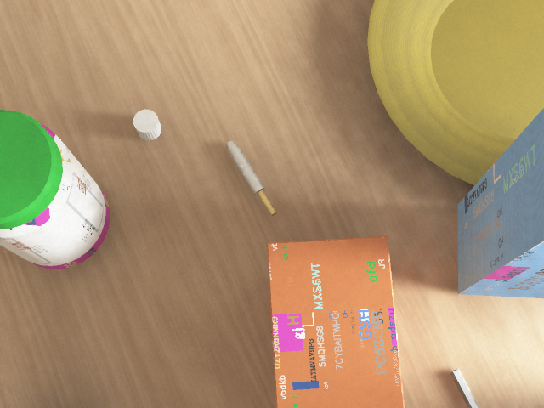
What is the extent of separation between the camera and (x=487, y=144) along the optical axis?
492 mm

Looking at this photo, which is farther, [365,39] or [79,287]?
[365,39]

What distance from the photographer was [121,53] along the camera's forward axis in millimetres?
520

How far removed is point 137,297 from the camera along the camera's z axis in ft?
1.567

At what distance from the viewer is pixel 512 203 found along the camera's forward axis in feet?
1.214

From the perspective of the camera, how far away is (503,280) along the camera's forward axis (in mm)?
421

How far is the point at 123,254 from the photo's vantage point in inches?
19.08

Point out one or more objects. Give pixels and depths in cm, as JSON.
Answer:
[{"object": "plug", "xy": [249, 174], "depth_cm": 48.9}]

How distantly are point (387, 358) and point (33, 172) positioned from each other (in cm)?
19.9

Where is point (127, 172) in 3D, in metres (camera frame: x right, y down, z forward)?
(-0.094, -0.021, 0.498)

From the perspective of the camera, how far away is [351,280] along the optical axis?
0.404 meters

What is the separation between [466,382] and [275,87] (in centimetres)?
22.3

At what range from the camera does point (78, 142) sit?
0.504 m

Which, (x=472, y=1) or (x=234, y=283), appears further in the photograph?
(x=472, y=1)

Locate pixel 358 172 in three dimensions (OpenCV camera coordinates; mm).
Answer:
(56, -20, 497)

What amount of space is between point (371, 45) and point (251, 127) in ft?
0.309

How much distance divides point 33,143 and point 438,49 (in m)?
0.275
